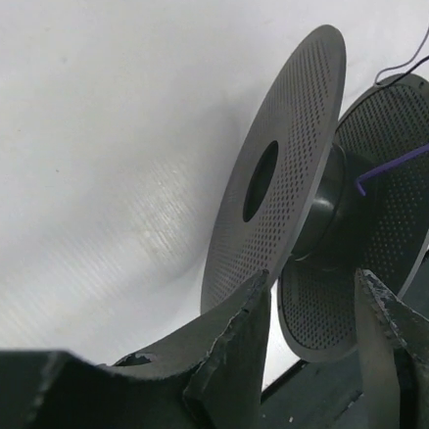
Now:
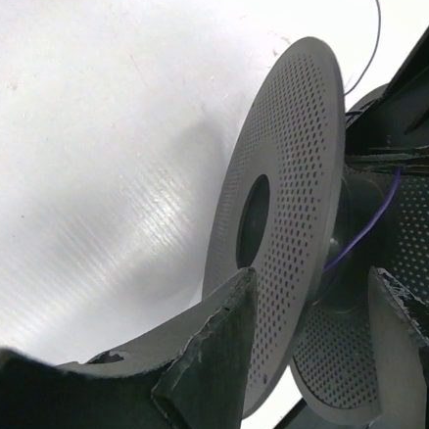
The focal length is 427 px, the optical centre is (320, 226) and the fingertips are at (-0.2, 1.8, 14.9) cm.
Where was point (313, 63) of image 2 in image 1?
[325, 51]
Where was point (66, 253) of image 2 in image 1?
[85, 229]
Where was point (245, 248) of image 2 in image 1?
[249, 207]
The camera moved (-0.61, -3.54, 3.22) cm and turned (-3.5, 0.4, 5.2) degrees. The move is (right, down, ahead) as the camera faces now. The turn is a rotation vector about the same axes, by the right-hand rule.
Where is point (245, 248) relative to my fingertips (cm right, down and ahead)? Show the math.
In image 1: (249, 207)
Lens distortion: small
Without the rotation = (249, 207) rotated by (3.5, -0.4, -5.2) degrees = (243, 187)
Parallax in y = 187 - 248 = -61 px
Pixels from centre = 187 - 226 = -39 px
Depth = (focal length · move down - pixels from centre · move ahead) / parallax = (427 · (-3.54) - (-39) · 3.22) / (-61) = (-1511.58 - (-125.58)) / (-61) = -1386 / (-61) = 22.7 cm
Right of the camera = (x - centre x) · depth / focal length = (245 - 320) · 22.7 / 427 = -4.0 cm
Down from the camera = (y - centre y) · depth / focal length = (248 - 226) · 22.7 / 427 = 1.2 cm
From the fingertips = (right, down, depth) - fingertips = (-4.0, 1.2, 22.7) - (-0.2, 1.8, 14.9) = (-3.8, -0.6, 7.8) cm
Would closing now pinch that exact spot? no
